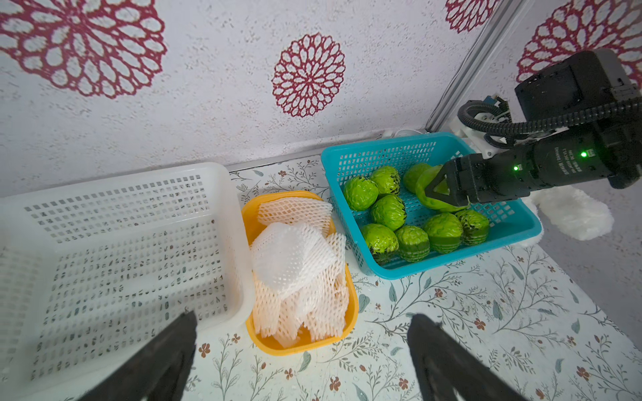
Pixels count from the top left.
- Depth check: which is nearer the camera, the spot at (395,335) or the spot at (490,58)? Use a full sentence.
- Looking at the spot at (395,335) and the spot at (490,58), the camera sits closer to the spot at (395,335).
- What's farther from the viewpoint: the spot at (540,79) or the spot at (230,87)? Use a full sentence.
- From the camera's viewpoint, the farther of the spot at (540,79) and the spot at (230,87) is the spot at (230,87).
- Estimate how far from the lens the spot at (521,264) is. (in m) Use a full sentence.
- The spot at (521,264) appears at a camera distance of 0.472 m.
